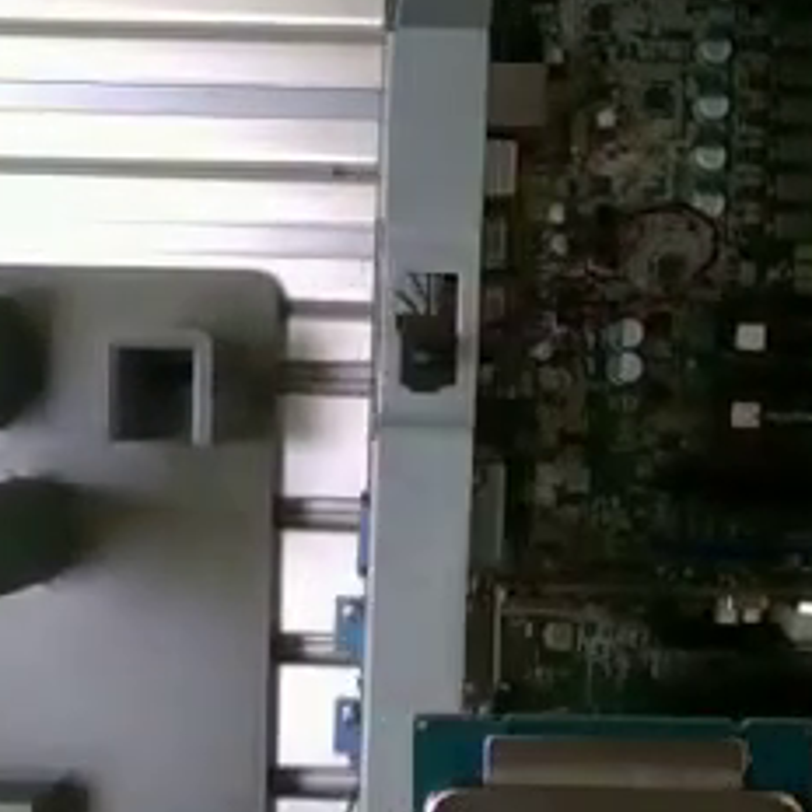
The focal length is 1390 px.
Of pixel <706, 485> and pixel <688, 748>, pixel <706, 485> is lower.
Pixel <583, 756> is 9 inches above the tabletop.
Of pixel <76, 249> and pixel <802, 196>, pixel <802, 196> is higher.
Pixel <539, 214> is 1 inch above the tabletop.
